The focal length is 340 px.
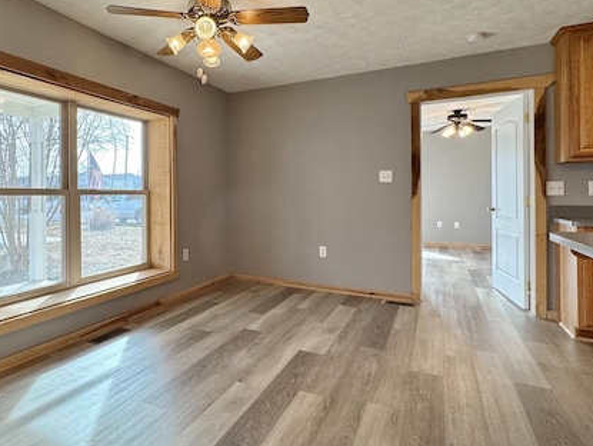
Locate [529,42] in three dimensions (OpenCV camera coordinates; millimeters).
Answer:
(1959, -1596, 3285)

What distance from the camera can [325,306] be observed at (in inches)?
141

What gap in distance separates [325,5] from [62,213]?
254 centimetres

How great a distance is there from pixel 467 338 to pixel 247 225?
2538mm

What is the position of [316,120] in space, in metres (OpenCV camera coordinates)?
(0.18, -1.21, 4.04)

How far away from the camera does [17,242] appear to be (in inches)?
87.0

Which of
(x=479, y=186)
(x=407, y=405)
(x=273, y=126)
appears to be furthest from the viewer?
(x=479, y=186)

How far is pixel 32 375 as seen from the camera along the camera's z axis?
195 centimetres

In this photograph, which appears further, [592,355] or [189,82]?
[189,82]

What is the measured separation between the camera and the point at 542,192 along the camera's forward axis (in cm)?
345

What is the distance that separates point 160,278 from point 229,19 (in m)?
2.39

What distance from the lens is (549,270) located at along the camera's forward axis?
3.52 meters

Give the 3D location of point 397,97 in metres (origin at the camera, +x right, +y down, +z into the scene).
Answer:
(1.00, -1.32, 3.73)

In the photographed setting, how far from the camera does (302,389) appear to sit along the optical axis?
2.08 m

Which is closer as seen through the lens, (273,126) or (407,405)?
(407,405)

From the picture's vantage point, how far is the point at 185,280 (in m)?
3.66

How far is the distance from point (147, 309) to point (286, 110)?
8.92 ft

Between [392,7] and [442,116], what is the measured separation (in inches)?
158

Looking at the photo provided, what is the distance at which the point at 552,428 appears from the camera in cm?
194

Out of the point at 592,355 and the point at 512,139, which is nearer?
the point at 592,355

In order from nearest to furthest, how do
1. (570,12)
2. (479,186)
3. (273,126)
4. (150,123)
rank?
1. (570,12)
2. (150,123)
3. (273,126)
4. (479,186)

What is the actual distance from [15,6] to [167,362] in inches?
99.8

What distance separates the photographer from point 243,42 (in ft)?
6.69
